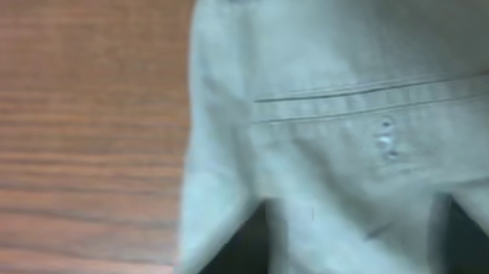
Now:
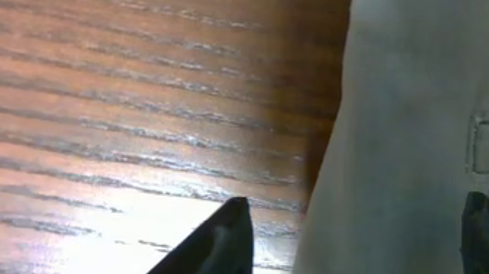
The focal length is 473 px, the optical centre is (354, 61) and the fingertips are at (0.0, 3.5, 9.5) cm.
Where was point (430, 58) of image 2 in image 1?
[221, 85]
